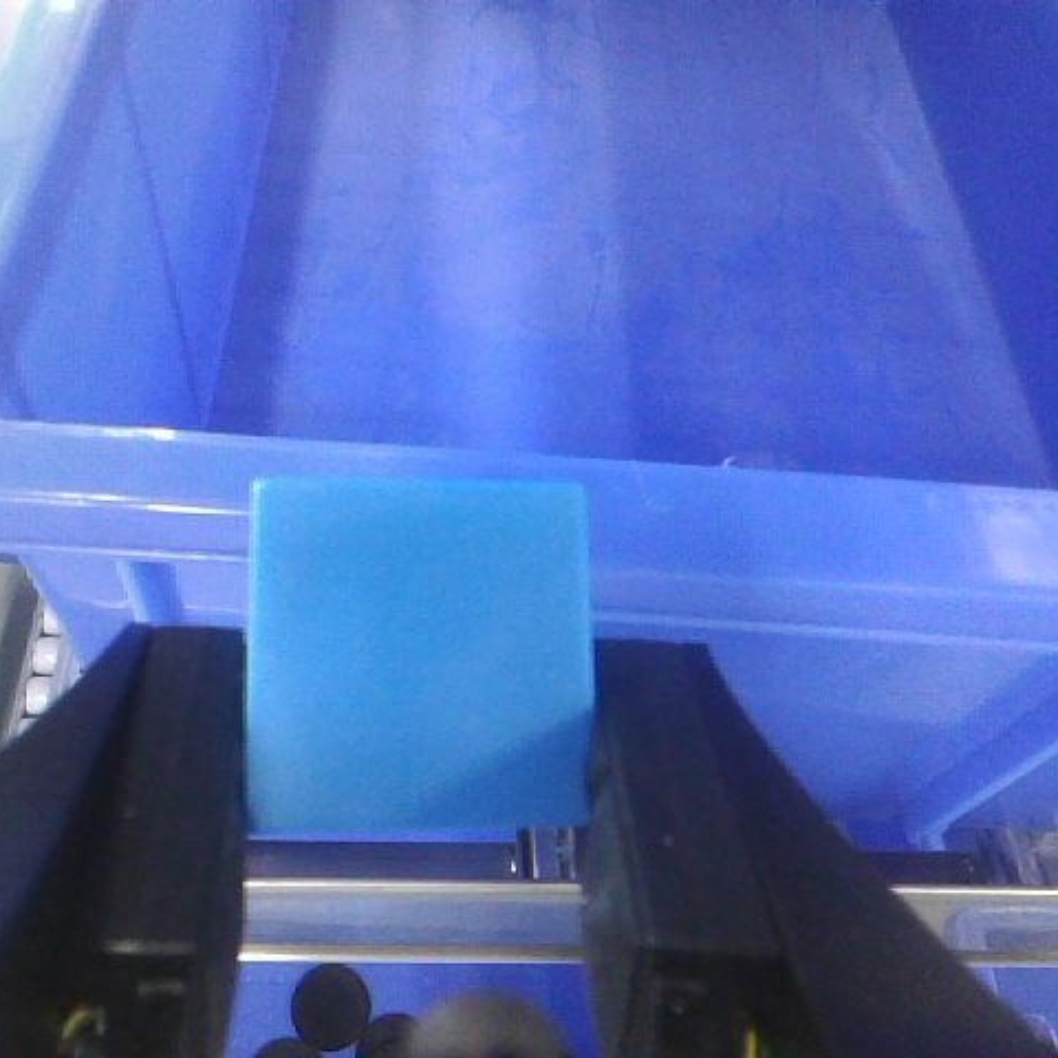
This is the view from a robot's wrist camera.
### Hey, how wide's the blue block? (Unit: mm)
~33 mm

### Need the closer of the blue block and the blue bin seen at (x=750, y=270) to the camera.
The blue block

